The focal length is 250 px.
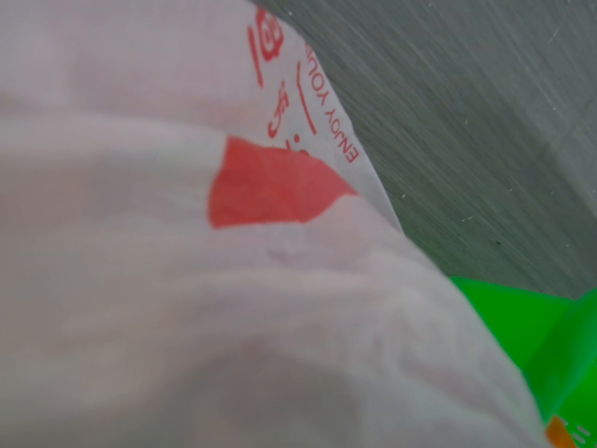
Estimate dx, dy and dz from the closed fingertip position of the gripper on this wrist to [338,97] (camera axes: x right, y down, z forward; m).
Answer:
(0.021, -0.115, 0.040)

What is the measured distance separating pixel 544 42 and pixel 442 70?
0.260 feet

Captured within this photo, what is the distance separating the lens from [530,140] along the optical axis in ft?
0.57

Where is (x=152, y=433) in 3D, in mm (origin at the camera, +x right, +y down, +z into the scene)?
(-38, 50, 64)

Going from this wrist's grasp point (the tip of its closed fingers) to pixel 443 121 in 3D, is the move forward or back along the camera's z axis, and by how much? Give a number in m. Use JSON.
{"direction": "forward", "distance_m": 0.061}

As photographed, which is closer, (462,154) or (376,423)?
(376,423)

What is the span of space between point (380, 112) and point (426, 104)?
0.104 feet

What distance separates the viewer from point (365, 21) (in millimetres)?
132

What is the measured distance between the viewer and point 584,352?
3.22 inches

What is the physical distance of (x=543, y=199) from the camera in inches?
7.41

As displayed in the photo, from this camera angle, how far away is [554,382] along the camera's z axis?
81 mm

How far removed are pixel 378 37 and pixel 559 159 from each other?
16.5cm

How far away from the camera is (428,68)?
0.15m

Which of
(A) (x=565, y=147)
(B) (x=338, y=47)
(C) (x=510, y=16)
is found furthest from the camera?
(A) (x=565, y=147)

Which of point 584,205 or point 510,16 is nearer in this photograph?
point 510,16

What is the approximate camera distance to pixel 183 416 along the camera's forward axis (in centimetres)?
8.3

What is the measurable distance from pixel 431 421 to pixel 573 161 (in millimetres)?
222

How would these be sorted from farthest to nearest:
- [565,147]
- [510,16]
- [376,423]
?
[565,147] → [510,16] → [376,423]

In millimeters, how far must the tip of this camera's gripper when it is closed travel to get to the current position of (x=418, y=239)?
116

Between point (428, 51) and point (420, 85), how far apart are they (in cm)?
1.7

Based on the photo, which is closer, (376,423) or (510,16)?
(376,423)

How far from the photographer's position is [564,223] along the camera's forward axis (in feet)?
0.65

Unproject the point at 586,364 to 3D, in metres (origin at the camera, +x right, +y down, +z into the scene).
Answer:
(0.093, 0.042, 0.081)

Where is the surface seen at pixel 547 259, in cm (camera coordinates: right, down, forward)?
(19.9, 2.6, 20.1)

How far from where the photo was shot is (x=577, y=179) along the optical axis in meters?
0.19

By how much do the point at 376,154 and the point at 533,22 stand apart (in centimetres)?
12.9
